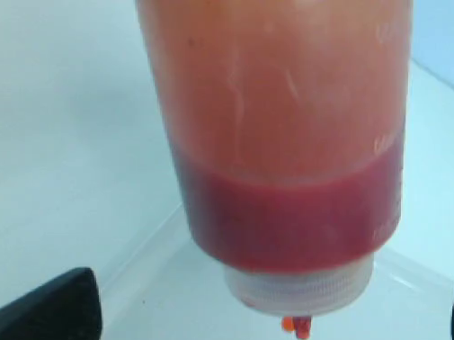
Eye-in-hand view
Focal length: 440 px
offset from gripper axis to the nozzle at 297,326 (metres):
0.016 right; 0.086 down
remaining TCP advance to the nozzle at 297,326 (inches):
4.5
